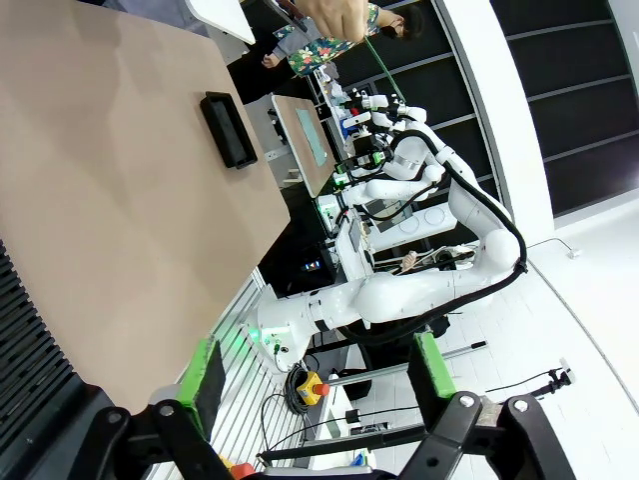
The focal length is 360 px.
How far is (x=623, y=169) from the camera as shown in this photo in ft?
13.14

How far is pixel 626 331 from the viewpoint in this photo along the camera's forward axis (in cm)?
232.8

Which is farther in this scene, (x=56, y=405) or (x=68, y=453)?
(x=56, y=405)

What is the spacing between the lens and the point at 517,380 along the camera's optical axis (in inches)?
101.80

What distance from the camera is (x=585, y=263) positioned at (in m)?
3.44

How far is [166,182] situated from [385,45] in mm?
4404

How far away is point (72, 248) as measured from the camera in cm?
34.1

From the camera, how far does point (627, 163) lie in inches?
155.47

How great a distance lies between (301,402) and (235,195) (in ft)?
2.09

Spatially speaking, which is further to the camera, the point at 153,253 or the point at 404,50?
the point at 404,50

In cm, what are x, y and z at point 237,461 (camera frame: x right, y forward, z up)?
(-17.7, 67.7, -46.7)

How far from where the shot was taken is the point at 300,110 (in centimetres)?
225.3

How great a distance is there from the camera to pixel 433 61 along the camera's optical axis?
4053mm

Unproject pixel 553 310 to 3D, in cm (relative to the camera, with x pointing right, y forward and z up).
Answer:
(237.5, 309.0, -65.2)

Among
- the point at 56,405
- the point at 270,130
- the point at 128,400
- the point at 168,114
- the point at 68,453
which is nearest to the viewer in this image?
the point at 68,453

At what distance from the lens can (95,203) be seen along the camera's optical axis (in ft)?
1.28

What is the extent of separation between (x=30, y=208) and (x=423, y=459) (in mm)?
405

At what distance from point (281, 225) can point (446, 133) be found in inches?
161.62

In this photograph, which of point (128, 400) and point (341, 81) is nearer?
point (128, 400)

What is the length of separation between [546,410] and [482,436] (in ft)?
9.56

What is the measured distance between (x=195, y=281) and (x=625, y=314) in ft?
12.12

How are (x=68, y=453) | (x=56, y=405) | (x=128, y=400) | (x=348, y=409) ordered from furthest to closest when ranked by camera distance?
(x=348, y=409), (x=128, y=400), (x=56, y=405), (x=68, y=453)

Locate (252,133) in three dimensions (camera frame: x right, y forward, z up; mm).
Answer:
(-187, 974, 315)
